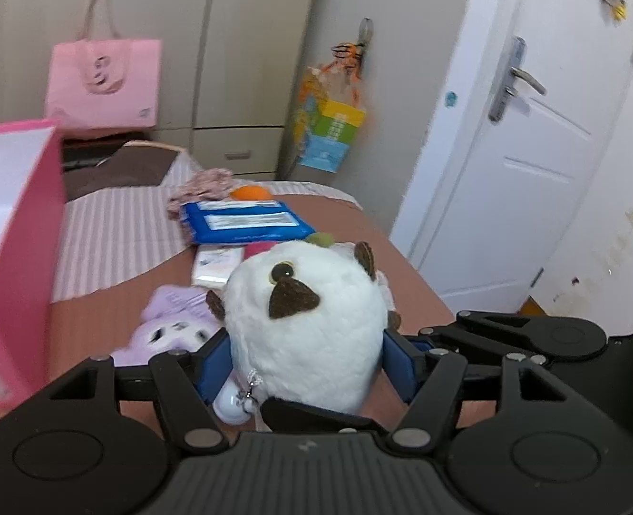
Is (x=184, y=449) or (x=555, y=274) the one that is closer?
(x=184, y=449)

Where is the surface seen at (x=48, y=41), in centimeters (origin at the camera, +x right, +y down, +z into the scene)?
(-72.7, -59.5, 62.4)

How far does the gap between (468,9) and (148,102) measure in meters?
0.802

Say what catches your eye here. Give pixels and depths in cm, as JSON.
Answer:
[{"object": "purple plush", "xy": [168, 330], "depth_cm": 22.9}, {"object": "white door", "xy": [525, 140], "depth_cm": 82.3}, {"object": "white plush toy", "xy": [306, 325], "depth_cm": 12.7}]

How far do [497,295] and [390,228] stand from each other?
772 millimetres

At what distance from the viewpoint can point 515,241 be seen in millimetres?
1116

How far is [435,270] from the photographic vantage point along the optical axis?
1023 millimetres

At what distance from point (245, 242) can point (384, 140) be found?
59.7 centimetres

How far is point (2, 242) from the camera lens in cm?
14.2

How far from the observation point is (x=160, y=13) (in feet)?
2.511

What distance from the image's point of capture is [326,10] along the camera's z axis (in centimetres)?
97.4

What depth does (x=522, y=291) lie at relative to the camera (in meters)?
1.414

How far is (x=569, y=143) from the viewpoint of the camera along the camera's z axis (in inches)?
35.80

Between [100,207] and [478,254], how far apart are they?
1045 mm

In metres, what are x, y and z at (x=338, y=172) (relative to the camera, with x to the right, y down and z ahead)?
(0.063, -0.243, 1.001)

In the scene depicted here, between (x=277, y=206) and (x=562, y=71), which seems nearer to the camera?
(x=277, y=206)

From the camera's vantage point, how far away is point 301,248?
145mm

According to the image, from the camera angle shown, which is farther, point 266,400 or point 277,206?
point 277,206
